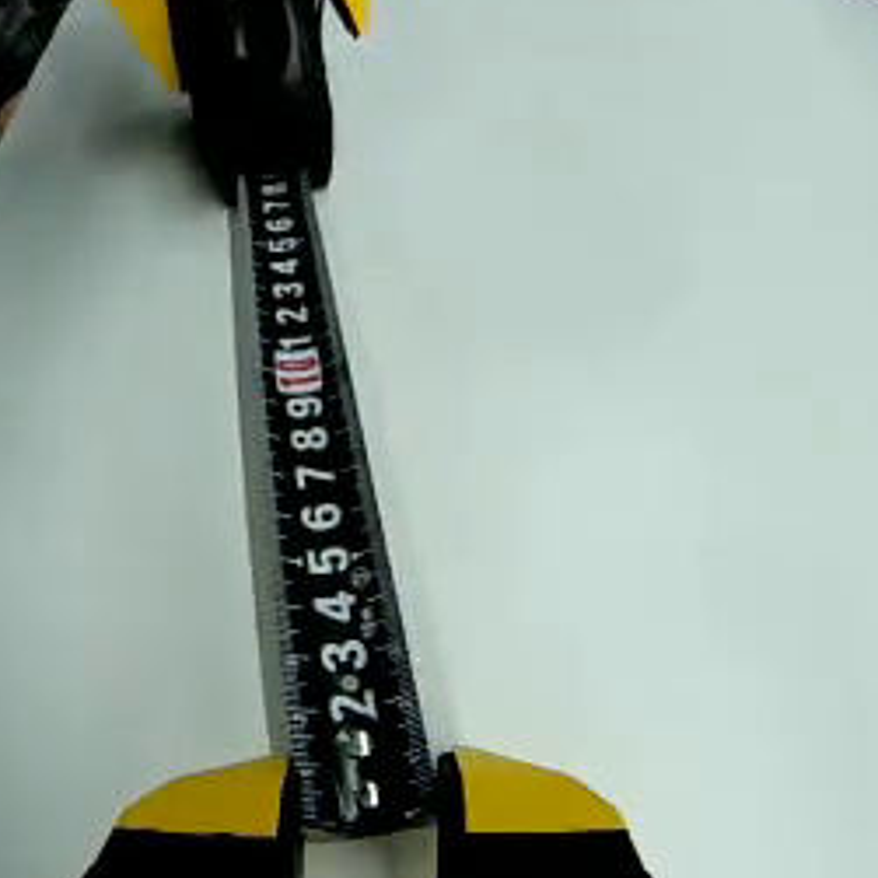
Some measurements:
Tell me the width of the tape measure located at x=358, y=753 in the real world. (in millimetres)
24 millimetres.
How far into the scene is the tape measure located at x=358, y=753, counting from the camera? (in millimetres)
113 millimetres.
